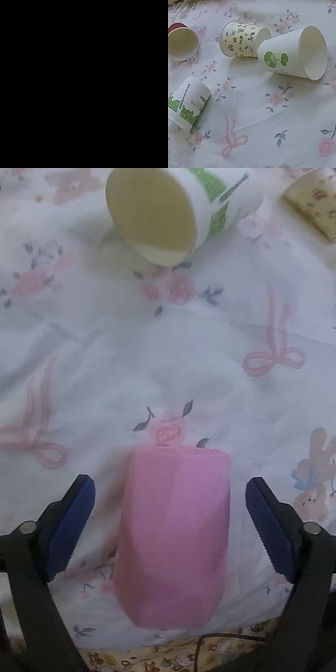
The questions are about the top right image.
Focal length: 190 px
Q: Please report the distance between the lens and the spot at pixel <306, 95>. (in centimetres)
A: 25.1 cm.
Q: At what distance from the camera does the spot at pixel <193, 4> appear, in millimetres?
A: 652 mm.
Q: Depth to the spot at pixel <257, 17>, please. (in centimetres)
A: 38.4 cm.
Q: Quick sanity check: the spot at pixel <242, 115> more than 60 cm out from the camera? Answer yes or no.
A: No.
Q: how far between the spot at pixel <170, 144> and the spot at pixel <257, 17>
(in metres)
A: 0.309 m.
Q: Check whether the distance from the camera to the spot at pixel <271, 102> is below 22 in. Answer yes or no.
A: Yes.
